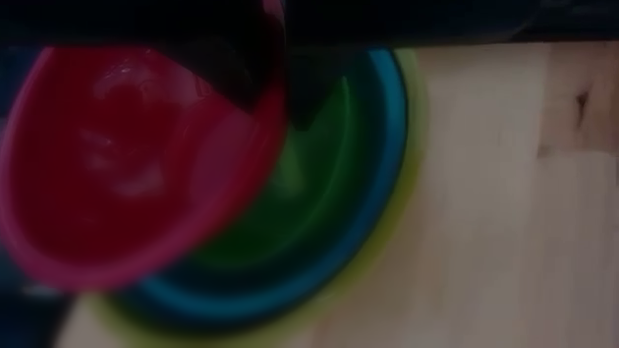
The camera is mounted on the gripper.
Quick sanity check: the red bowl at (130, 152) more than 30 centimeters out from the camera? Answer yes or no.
No.
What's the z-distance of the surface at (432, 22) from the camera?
~3 centimeters.
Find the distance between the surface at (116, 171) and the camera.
~14 centimeters.
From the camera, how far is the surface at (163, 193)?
~13 centimeters.
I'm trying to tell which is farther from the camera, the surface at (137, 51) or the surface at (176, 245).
The surface at (137, 51).
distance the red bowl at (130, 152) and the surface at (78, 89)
~4 centimeters.
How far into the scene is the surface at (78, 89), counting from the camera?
~14 centimeters.
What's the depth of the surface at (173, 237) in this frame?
~9 centimeters.
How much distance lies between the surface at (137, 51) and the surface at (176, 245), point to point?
~10 centimeters.
